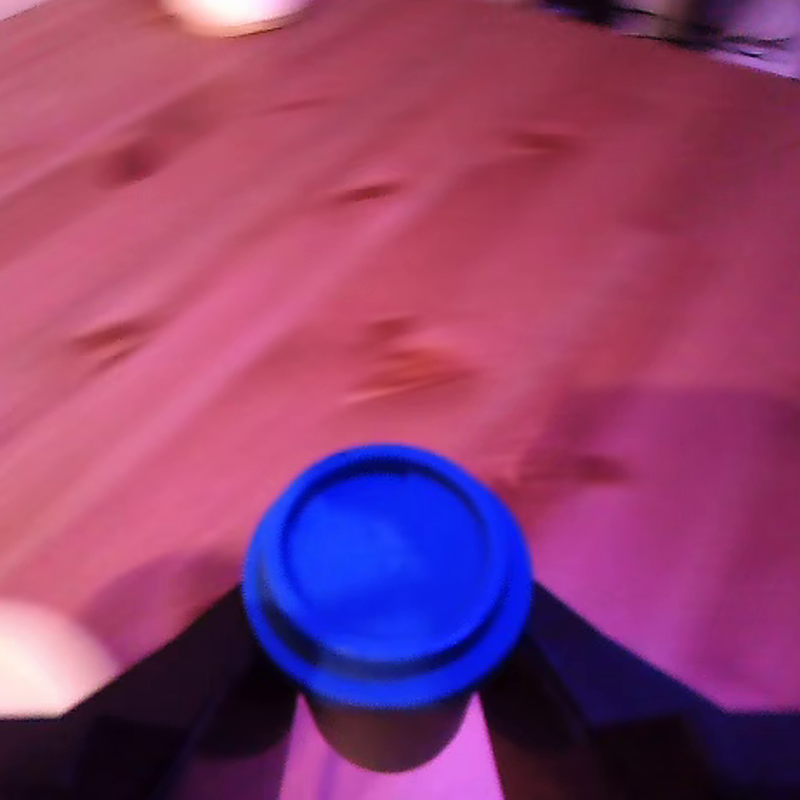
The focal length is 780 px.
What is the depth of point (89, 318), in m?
0.358
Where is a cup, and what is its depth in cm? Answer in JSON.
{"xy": [386, 578], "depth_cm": 9.6}
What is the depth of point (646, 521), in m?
0.280
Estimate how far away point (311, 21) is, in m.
0.561
